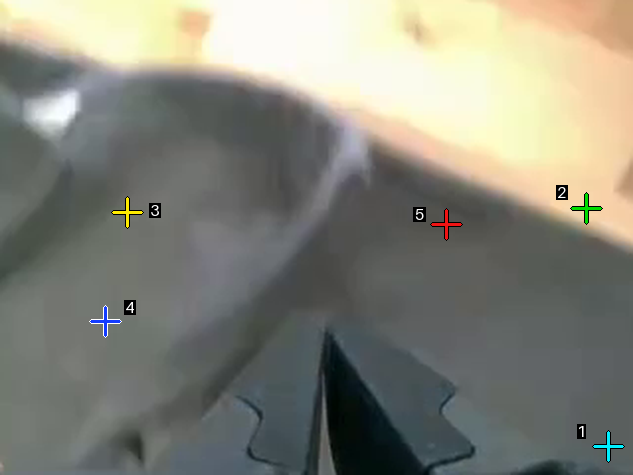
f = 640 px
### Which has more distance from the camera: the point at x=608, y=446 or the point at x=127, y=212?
point at x=127, y=212

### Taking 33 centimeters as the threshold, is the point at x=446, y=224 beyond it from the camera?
No.

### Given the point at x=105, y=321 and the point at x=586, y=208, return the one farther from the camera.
point at x=105, y=321

